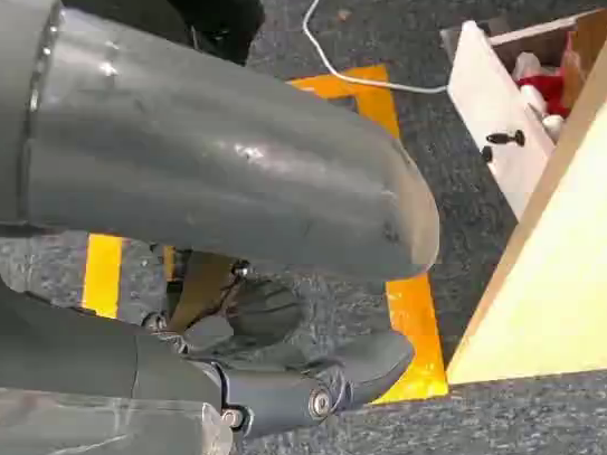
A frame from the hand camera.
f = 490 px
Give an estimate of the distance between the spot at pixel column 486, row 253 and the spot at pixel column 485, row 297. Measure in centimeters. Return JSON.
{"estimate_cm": 36.9}
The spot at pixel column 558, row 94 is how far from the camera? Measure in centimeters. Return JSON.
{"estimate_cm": 73.5}
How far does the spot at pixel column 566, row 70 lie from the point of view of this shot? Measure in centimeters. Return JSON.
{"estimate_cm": 68.4}
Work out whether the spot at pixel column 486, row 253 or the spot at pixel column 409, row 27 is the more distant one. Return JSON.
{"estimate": "spot at pixel column 409, row 27"}
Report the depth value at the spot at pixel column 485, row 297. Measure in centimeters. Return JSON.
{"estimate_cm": 37.4}
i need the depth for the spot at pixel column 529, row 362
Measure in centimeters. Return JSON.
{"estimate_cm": 56.1}
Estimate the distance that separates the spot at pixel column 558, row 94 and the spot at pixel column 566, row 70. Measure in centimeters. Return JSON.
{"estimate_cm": 5.6}
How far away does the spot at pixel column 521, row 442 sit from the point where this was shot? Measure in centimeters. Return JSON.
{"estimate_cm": 59.3}
